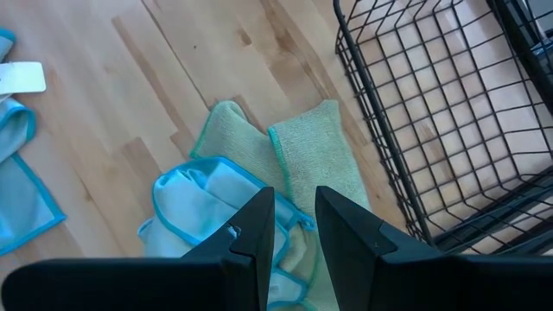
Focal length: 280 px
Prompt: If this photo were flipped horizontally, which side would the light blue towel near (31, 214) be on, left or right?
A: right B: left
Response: A

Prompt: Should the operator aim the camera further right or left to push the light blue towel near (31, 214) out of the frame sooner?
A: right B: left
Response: A

